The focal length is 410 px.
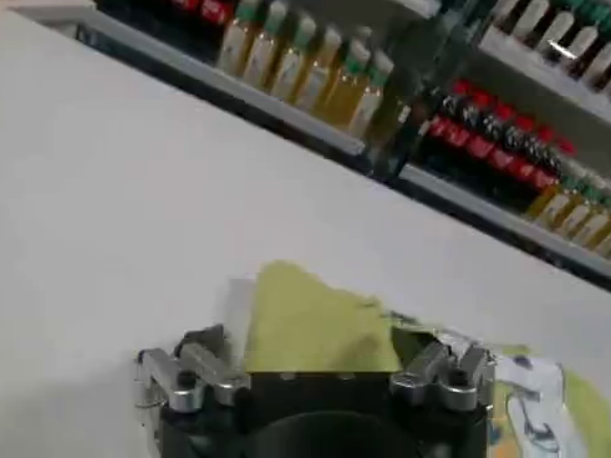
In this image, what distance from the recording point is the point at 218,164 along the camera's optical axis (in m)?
0.40

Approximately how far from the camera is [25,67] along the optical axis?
373mm

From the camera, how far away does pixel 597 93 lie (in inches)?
42.48

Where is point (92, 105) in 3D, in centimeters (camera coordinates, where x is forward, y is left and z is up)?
(37.3, 19.9, 11.6)

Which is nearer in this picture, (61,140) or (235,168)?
(61,140)

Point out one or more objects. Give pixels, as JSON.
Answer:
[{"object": "shirt", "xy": [315, 327]}]

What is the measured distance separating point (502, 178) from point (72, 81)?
3.558 ft

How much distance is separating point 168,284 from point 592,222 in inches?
52.54

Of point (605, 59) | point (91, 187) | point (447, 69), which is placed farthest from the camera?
point (605, 59)

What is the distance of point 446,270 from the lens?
0.45 meters

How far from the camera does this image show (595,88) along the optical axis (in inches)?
42.76

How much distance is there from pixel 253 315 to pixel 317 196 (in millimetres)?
229

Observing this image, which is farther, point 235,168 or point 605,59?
point 605,59

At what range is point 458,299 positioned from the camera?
40.7 cm

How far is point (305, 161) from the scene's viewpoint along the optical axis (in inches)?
20.86

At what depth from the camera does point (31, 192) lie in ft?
0.78

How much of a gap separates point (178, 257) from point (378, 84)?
0.91 meters

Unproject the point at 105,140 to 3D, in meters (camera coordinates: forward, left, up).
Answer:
(0.333, 0.167, 0.074)
